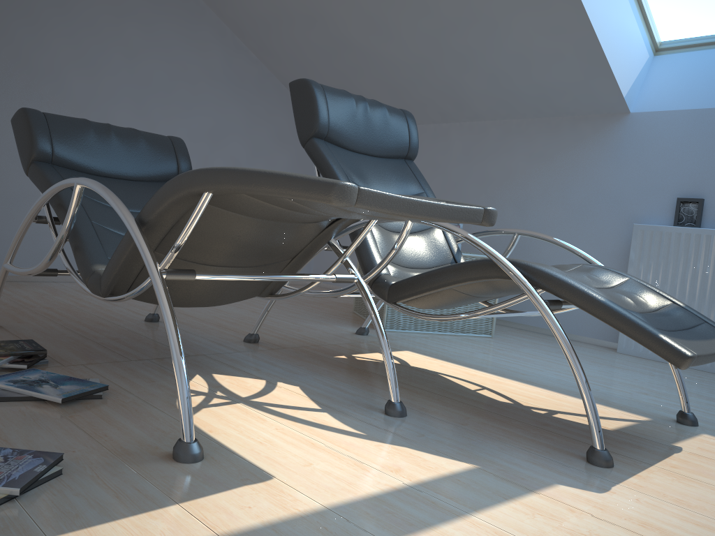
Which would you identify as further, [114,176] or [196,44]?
[196,44]

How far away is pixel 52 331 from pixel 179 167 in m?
0.93

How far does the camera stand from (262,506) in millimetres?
1292

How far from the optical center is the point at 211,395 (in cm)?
204

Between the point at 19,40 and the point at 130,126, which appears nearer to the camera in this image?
the point at 19,40

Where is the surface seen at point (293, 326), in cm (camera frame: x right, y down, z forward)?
(-37, 33, 356)

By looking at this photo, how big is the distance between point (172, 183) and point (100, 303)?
7.53 feet

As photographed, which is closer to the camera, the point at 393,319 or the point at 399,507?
the point at 399,507

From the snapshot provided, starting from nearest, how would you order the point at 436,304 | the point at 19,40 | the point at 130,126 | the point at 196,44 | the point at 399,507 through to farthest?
the point at 399,507
the point at 436,304
the point at 19,40
the point at 130,126
the point at 196,44

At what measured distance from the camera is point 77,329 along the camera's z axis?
2864mm

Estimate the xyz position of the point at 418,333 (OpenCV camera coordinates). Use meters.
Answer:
(0.37, 0.40, 3.75)

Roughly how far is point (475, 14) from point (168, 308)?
2963 mm

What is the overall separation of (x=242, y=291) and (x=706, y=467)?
5.27ft

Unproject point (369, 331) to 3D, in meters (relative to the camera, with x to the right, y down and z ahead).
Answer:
(0.07, 0.36, 3.51)

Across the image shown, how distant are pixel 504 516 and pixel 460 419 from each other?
702 mm

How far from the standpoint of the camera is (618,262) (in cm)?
395

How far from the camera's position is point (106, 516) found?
3.89ft

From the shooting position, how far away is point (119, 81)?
4.51m

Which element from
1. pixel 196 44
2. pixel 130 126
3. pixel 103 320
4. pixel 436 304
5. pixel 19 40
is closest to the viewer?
pixel 436 304

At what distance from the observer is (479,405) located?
89.2 inches

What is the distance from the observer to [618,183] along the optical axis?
13.0 ft

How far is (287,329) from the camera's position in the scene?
3420 mm

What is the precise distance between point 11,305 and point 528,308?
3.24 metres
